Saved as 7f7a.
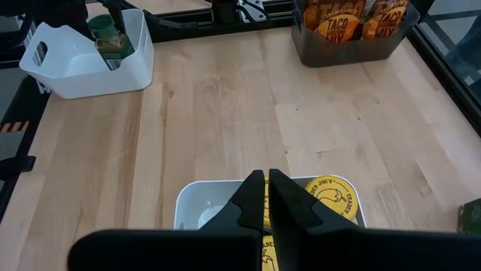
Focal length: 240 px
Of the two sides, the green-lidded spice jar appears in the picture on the left.
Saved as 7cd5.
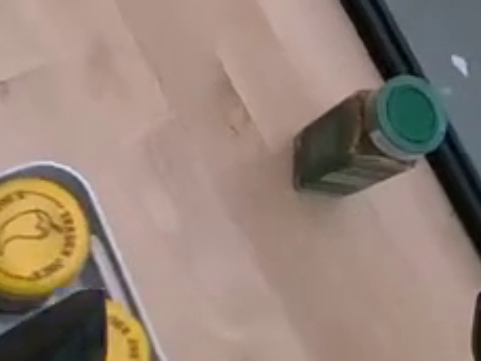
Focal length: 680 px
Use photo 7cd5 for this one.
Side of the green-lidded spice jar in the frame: right.
